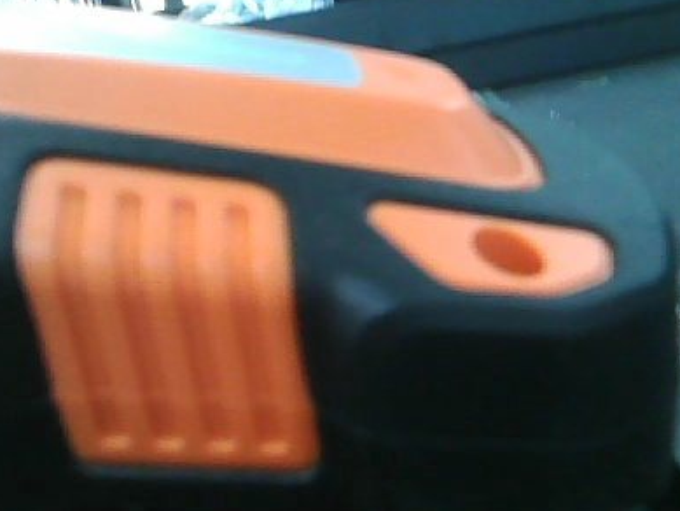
Q1. depth from camera for the spot at pixel (x=492, y=39)
Round it.
A1. 67 cm

Q2. From where this photo was taken, how far away is the spot at pixel (x=74, y=354)? Round it.
A2. 6 cm

Q3. From this vantage point, how far off is the spot at pixel (x=437, y=56)? Round it.
A3. 68 cm

